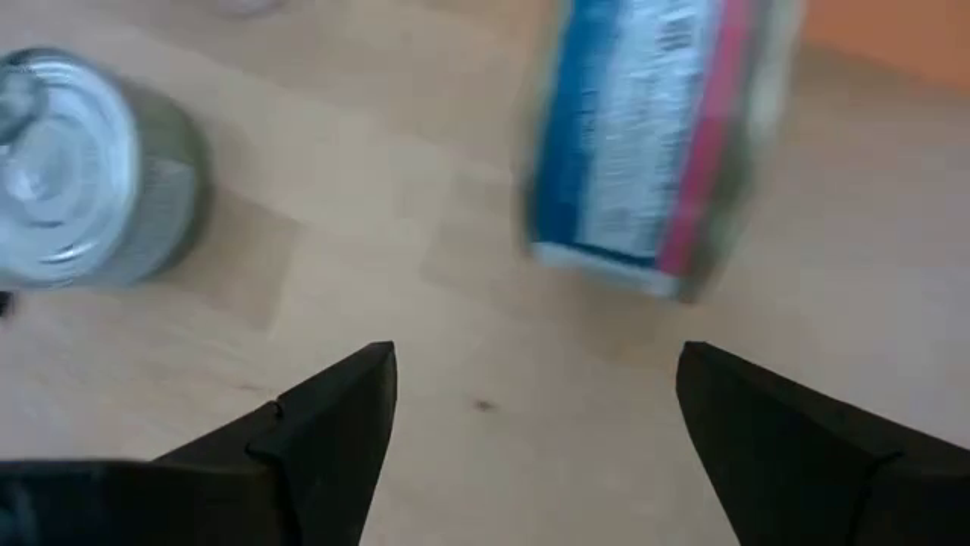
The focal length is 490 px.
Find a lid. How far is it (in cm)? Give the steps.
Location: (68, 141)
Opposite edges: (69, 56), (69, 281)
Span in pixels = 281 - 56 = 225 px
Physical span ≈ 7.9 cm
Depth = focal length × physical span / span in pixels = 490 × 7.9 / 225 = 17.2 cm
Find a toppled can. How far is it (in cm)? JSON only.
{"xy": [669, 78], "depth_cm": 9.8}
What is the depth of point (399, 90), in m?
0.183
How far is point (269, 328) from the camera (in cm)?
19.6
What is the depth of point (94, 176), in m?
0.169
